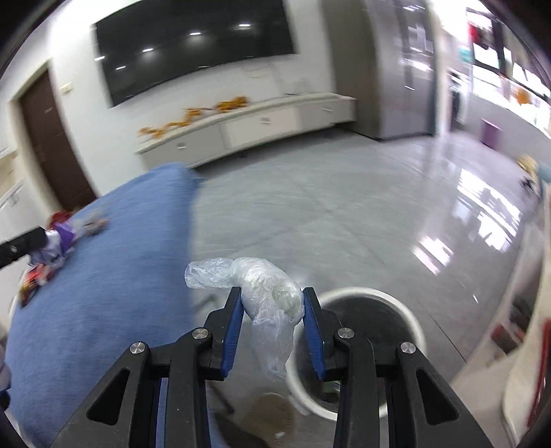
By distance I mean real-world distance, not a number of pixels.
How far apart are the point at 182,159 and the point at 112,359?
56.41 inches

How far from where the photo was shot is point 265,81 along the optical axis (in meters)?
1.385

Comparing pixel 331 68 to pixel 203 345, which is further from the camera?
pixel 331 68

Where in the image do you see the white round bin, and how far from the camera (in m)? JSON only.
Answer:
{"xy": [403, 310], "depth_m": 0.313}

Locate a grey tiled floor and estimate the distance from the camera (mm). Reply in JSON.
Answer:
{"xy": [327, 207], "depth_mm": 966}

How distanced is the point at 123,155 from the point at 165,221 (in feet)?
5.233

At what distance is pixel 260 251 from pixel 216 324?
752 mm

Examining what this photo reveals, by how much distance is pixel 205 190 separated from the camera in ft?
4.256

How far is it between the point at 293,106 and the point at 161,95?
1014mm

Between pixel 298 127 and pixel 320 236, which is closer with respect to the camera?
pixel 320 236

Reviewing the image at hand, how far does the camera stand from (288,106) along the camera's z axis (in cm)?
135.1

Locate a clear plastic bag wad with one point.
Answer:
(265, 286)

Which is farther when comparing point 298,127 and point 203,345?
point 298,127

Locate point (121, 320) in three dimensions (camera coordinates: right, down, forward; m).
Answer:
(-0.154, 0.083, 0.165)

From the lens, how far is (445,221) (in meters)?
0.765

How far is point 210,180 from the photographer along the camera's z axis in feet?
4.539

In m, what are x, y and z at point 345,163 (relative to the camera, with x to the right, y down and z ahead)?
(0.486, -0.500, 1.270)

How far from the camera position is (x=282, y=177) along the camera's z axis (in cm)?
124.0

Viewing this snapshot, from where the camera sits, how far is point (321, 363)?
0.067 metres

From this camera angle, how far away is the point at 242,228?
3.115 feet
